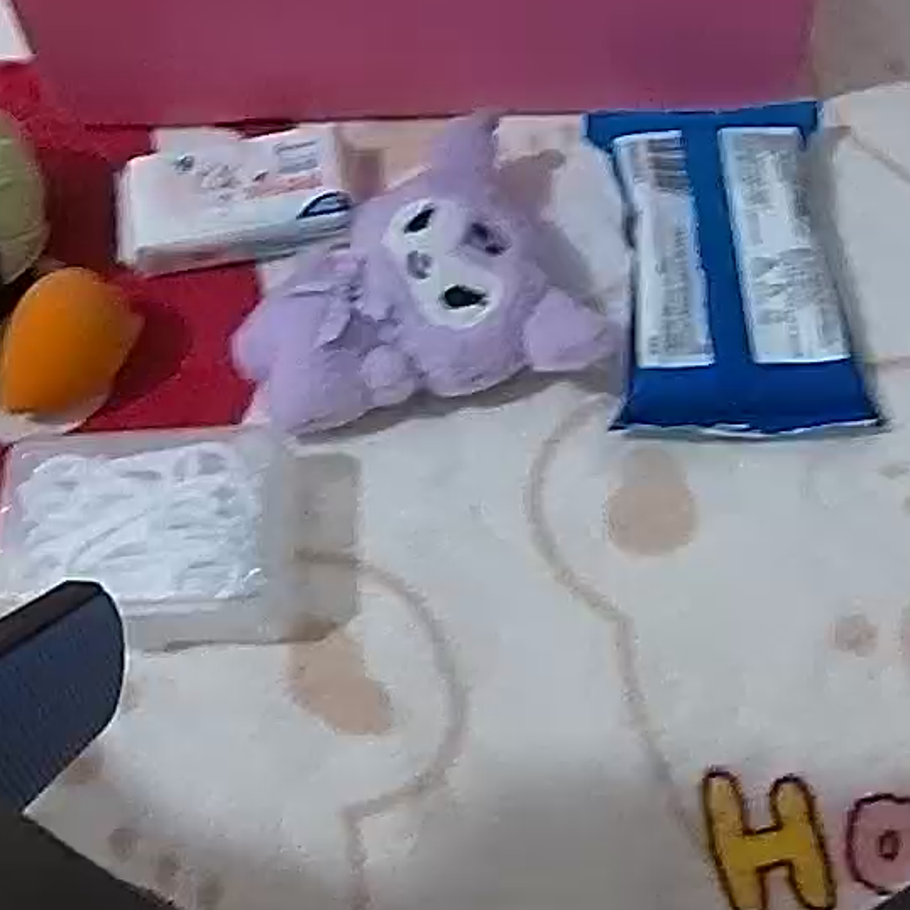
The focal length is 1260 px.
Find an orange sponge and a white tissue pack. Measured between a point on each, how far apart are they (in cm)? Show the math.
Orange sponge: pixel (63, 357), depth: about 39.1 cm
White tissue pack: pixel (232, 193), depth: about 43.5 cm
Difference across the image: about 7.4 cm
Depth difference = 43.5 - 39.1 = 4.4 cm
Total distance = sqrt(difference across the image^2 + depth difference^2) = sqrt(7.4^2 + 4.4^2) = 8.6 cm
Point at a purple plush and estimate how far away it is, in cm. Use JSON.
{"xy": [427, 286], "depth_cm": 38.8}
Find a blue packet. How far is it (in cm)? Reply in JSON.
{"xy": [740, 269], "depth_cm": 40.5}
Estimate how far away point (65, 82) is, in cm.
45.3
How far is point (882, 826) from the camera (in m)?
0.313
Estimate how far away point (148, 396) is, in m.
0.410
